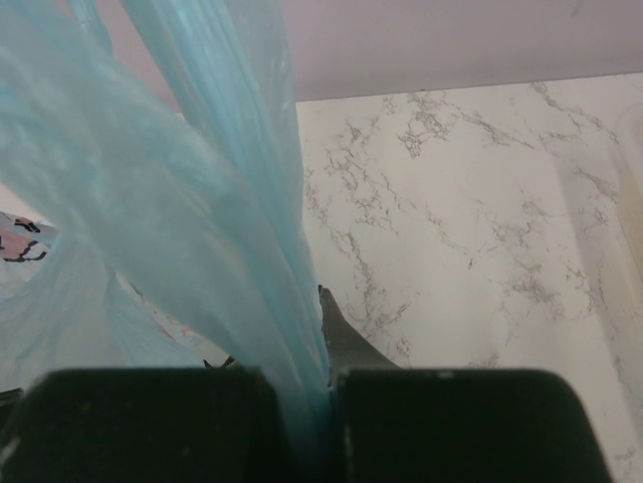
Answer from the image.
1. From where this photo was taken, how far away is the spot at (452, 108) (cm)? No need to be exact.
55
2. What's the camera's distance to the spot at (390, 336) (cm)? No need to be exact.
38
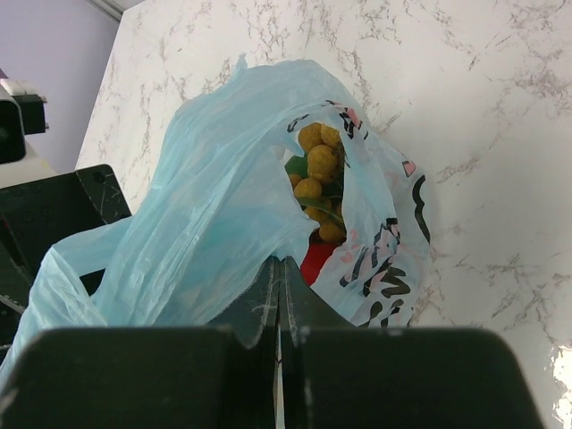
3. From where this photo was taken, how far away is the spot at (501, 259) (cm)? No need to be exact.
28
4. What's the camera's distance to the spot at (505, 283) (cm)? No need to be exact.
27
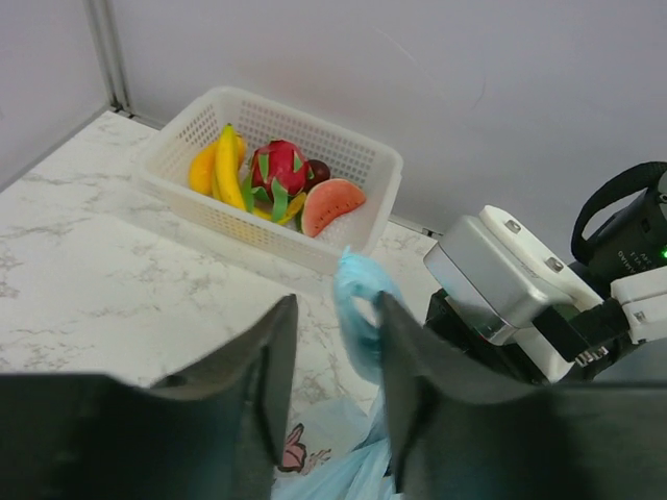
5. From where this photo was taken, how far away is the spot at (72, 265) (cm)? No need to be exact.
55
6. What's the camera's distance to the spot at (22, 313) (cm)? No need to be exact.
50
